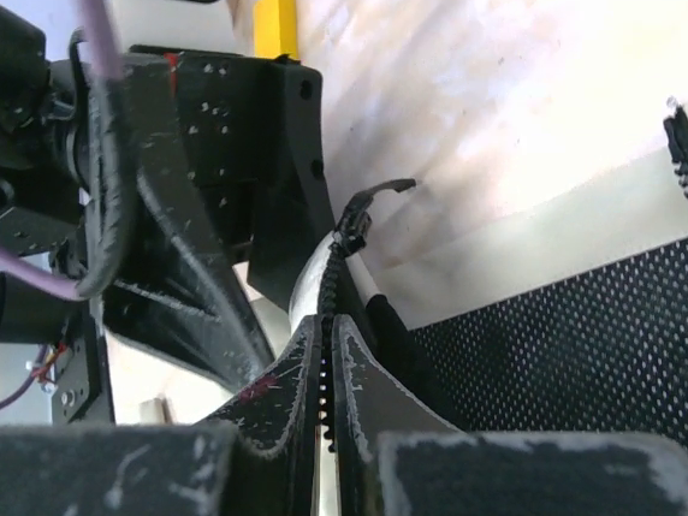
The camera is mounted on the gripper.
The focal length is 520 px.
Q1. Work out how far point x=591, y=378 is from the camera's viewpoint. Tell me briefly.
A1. About 15.4 cm.

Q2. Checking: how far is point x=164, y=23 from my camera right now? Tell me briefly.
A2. The camera is 18.5 cm from point x=164, y=23.

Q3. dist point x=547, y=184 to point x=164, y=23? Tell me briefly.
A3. My estimate is 14.6 cm.

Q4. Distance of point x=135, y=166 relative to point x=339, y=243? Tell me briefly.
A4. I get 7.1 cm.

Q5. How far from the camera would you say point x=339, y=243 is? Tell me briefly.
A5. Roughly 18.2 cm.

